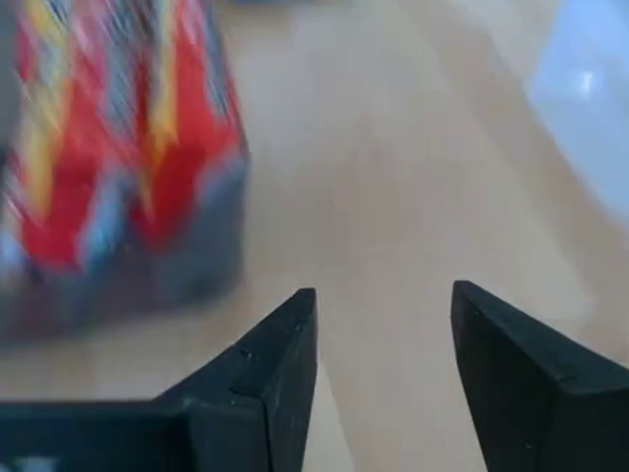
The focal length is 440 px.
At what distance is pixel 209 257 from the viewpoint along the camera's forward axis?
8.66 inches

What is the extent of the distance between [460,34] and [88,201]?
304 millimetres

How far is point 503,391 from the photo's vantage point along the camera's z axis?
0.247 feet

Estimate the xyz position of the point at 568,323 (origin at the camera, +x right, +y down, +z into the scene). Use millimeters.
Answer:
(121, 42, 205)

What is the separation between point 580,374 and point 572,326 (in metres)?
0.168

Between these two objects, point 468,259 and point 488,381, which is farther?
point 468,259

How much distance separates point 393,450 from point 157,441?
0.156m

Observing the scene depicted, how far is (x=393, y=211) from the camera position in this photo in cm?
23.9

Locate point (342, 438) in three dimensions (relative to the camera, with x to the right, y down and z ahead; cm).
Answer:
(1.1, 7.9, 17.3)

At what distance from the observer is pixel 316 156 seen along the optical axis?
26.0 cm

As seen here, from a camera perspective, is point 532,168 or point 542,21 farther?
point 542,21

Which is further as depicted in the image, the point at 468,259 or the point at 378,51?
the point at 378,51

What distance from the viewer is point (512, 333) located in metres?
0.076

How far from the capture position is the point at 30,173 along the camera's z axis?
142 mm

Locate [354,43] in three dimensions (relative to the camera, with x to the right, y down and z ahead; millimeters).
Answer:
(30, -141, 325)

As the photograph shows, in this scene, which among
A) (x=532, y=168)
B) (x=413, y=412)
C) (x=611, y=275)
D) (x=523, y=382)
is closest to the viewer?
(x=523, y=382)

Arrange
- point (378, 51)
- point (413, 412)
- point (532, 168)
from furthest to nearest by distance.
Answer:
point (378, 51) → point (532, 168) → point (413, 412)

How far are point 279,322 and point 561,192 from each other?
23.0 cm

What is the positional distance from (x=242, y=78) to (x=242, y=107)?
0.091 feet

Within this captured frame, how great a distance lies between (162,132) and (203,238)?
0.343ft

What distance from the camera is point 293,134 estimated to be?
10.60 inches

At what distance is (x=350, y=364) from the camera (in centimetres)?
19.0

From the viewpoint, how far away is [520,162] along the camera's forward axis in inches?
10.47
